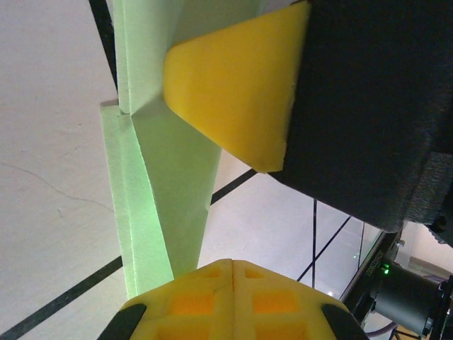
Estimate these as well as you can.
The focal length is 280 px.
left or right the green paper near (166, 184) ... left
